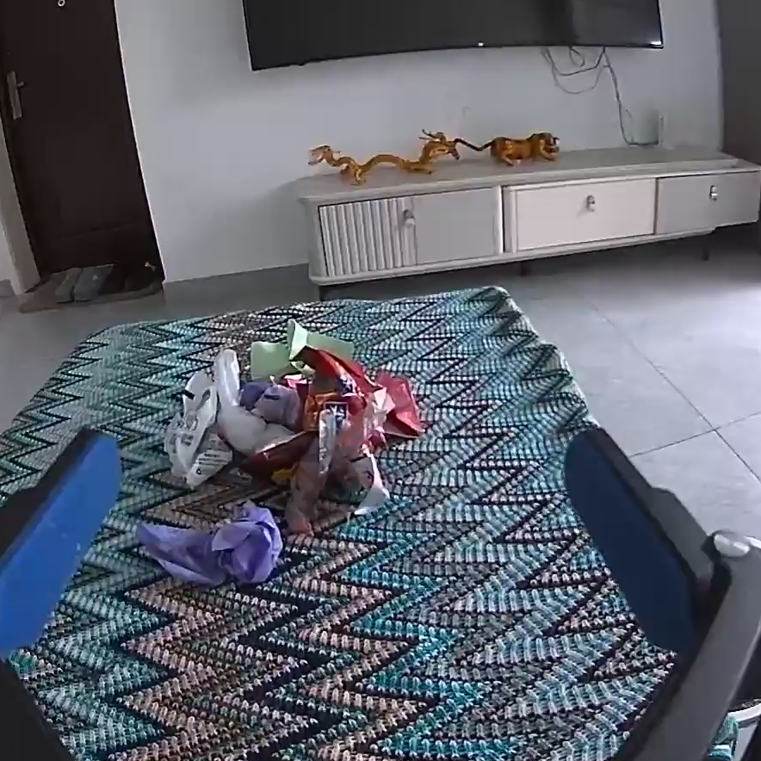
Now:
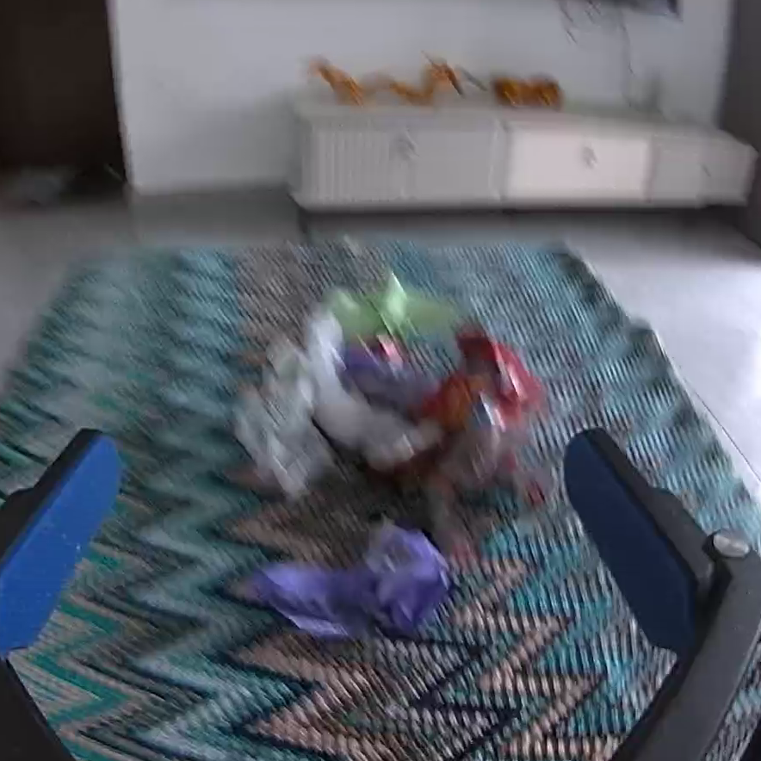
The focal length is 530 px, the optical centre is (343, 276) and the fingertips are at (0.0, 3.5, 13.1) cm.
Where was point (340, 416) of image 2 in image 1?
[236, 427]
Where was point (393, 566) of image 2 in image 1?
[228, 525]
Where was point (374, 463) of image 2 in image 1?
[251, 460]
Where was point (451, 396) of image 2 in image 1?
[306, 406]
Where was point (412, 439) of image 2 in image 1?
[281, 441]
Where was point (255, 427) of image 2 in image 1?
[170, 436]
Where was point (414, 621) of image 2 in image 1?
[252, 575]
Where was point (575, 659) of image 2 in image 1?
[389, 625]
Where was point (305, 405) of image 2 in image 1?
[208, 418]
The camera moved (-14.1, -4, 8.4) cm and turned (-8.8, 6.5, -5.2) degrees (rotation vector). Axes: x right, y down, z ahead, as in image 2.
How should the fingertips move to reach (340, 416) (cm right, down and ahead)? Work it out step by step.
Match in image 1: (236, 427)
Lens distortion: small
Without the rotation = (236, 427) rotated by (8.8, -6.5, 5.2) degrees = (166, 332)
Parallax in x = 166 - 340 = -174 px
Pixels from centre = 166 - 343 = -177 px
Depth = (focal length * move right - pixels from centre * move ahead) / parallax = (530 * (-14.1) - (-177) * 8.4) / (-174) = (-7473 - (-1486.8)) / (-174) = -5986.2 / (-174) = 34.4 cm
Right of the camera ≈ -0.2 cm
Down from the camera ≈ 9.3 cm
From the fingertips = (right, down, depth) - fingertips = (-0.2, 9.3, 34.4) - (0.0, 3.5, 13.1) = (-0.2, 5.8, 21.3) cm
Between the fingers? no
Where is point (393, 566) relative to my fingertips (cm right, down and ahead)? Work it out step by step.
Match in image 1: (228, 525)
Lens distortion: too large to triangulate
Depth ≈ 22.8 cm
Right of the camera ≈ 2.4 cm
Down from the camera ≈ 14.0 cm
From the fingertips = (right, down, depth) - fingertips = (2.4, 14.0, 22.8) - (0.0, 3.5, 13.1) = (2.4, 10.5, 9.7) cm
Between the fingers? no
